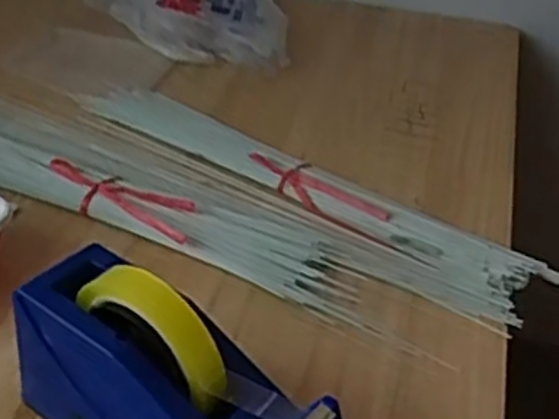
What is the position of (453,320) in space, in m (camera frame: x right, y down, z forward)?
(0.128, 0.082, 0.630)

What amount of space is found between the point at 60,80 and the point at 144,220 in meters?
0.315

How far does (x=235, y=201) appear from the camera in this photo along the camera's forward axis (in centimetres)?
73.4

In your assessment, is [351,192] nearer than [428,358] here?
No

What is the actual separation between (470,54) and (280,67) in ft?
0.709

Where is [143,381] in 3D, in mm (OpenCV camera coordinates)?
(-72, 91, 454)

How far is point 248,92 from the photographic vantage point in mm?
959

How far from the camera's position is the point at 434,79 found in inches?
36.55

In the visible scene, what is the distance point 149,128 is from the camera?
2.706 ft

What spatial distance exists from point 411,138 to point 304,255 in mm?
269

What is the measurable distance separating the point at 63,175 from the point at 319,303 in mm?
256

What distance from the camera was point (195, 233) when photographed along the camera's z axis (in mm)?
678

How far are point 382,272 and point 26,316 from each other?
0.286 metres

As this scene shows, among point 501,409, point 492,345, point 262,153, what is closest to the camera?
point 501,409

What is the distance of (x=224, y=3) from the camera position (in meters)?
1.063

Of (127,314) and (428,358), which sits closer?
(127,314)

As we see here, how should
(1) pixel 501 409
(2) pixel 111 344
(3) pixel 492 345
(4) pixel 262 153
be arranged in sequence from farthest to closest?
(4) pixel 262 153
(3) pixel 492 345
(1) pixel 501 409
(2) pixel 111 344

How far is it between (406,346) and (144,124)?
0.358 metres

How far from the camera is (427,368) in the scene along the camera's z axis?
1.965 feet

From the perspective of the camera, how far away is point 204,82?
0.948 m

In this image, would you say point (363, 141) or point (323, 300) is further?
point (363, 141)

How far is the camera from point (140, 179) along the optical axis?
773 millimetres

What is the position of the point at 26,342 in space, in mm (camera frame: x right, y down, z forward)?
(-148, 78, 505)
